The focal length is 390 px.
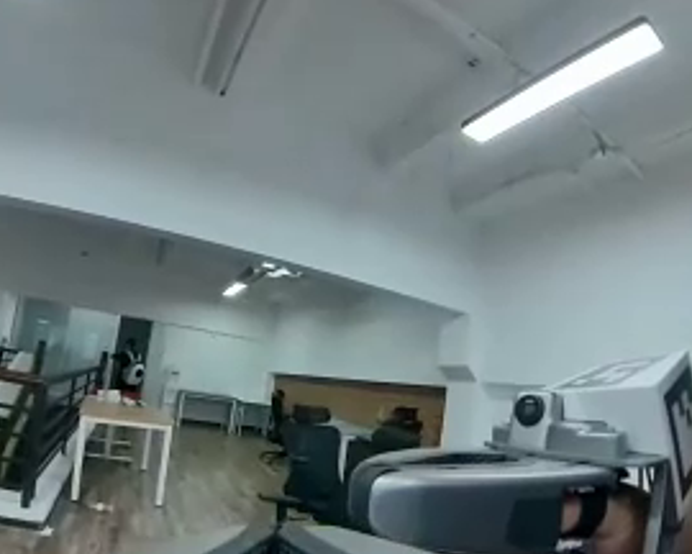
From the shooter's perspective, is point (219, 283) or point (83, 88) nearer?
point (83, 88)

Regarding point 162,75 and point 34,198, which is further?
point 162,75

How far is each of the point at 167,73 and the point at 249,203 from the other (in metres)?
1.267

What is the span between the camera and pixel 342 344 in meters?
5.821

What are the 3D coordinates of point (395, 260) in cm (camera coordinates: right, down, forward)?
(44.6, -15.2, 350.5)

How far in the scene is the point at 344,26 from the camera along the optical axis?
7.761 feet

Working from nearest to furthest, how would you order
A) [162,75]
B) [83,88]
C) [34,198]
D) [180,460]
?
[34,198] < [83,88] < [162,75] < [180,460]

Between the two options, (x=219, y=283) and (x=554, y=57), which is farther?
(x=219, y=283)

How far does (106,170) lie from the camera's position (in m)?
2.368

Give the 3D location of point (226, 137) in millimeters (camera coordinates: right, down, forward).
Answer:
(-901, -1126, 2912)

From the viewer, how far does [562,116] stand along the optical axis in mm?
2676

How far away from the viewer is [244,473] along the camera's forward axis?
4.313 meters

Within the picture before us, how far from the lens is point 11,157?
2.025 m

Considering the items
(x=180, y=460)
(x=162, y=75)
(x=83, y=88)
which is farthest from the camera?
(x=180, y=460)

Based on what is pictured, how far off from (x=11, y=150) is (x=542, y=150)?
399.4 cm

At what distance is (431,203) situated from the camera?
3.891 meters

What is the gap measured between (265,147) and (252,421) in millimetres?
4305

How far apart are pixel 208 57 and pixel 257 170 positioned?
0.923m

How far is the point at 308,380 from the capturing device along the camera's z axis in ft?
19.478

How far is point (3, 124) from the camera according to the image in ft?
6.668

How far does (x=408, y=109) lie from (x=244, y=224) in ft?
5.203

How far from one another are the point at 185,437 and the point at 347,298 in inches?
138.72

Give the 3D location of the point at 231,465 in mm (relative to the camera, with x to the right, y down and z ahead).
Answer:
(-1473, 2514, 4573)
